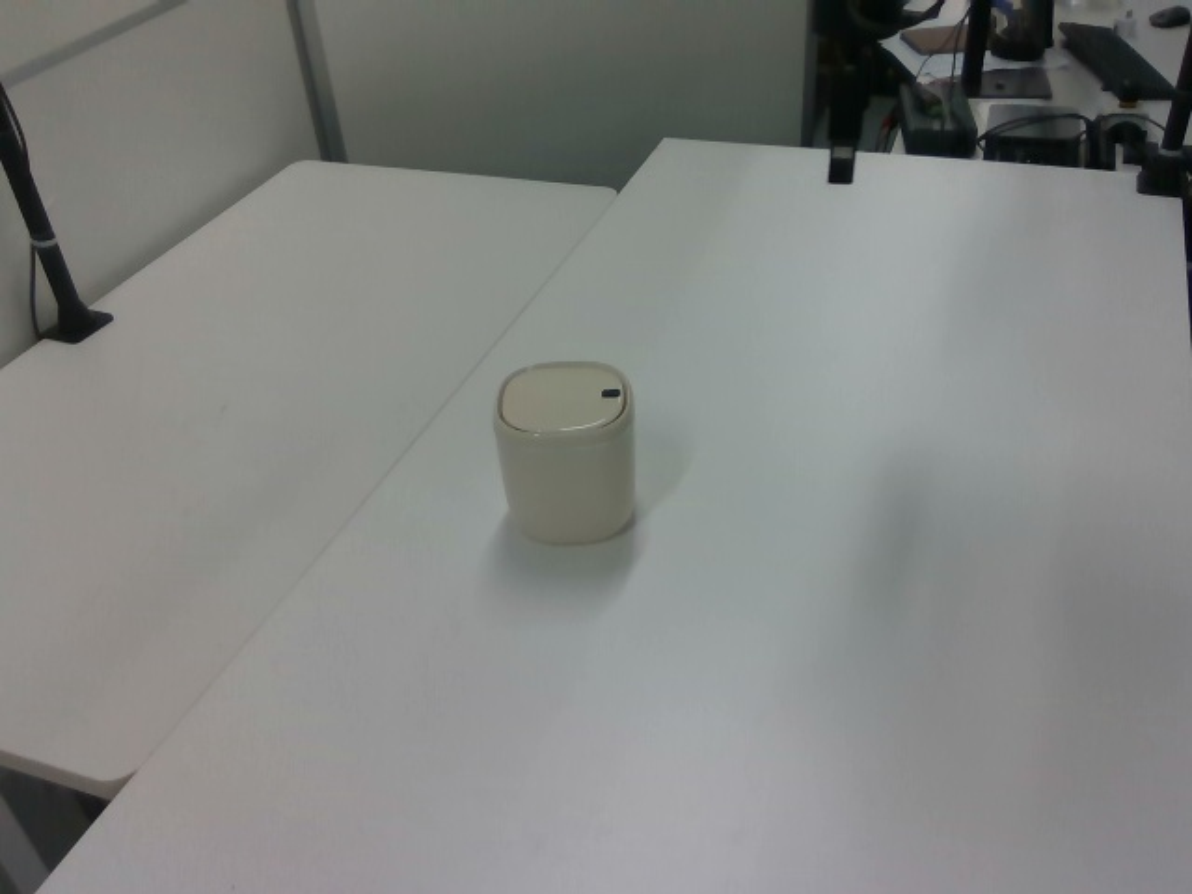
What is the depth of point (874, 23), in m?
0.913
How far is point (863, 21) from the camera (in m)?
0.912
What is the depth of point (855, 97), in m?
0.914
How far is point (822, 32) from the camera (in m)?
0.931
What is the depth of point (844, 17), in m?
0.913
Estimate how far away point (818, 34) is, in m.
0.936
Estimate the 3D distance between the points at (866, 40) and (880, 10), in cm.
2.4
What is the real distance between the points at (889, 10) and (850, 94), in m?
0.073
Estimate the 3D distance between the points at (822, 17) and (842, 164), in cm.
11.9
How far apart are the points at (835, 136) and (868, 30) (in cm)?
8.6
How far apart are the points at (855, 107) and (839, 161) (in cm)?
5.5
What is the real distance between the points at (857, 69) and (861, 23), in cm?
4.0
